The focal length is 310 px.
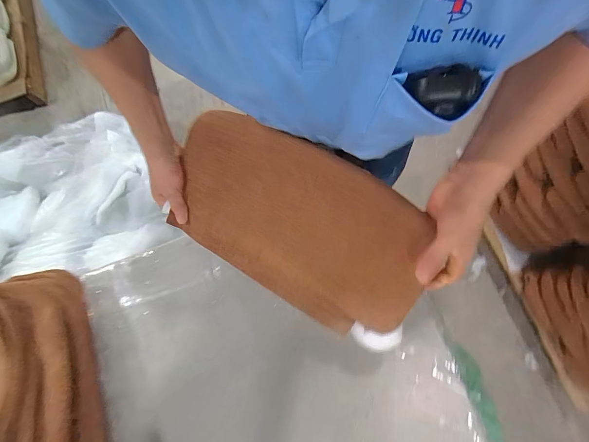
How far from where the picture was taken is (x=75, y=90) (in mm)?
1495

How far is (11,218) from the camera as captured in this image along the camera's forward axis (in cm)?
111.1

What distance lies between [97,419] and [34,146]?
1.152m

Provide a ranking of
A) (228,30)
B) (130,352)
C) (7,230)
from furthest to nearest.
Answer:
(7,230) → (130,352) → (228,30)

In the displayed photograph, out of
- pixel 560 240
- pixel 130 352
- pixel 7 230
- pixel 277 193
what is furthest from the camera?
pixel 7 230

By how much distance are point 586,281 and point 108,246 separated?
147.4 centimetres

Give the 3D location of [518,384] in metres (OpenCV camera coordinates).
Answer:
(0.893, 0.650, 1.226)

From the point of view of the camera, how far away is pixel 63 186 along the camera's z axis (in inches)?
45.33

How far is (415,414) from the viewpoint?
0.536 m

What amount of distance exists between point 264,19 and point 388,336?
0.413 meters

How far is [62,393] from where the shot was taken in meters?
0.495

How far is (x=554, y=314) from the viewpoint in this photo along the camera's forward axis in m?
1.078

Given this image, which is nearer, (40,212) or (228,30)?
(228,30)

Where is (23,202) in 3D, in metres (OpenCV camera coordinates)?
(-1.038, -0.072, 1.180)

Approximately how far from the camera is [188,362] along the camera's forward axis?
1.843 ft

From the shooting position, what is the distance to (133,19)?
0.266 meters

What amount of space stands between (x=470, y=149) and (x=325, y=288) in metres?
0.263

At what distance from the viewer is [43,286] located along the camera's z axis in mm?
568

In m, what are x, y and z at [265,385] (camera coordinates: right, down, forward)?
(-0.052, 0.295, 0.553)

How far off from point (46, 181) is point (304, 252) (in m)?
1.201

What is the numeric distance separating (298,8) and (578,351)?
138.8 cm

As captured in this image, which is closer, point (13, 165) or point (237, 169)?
point (237, 169)

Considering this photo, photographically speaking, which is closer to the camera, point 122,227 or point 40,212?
point 122,227
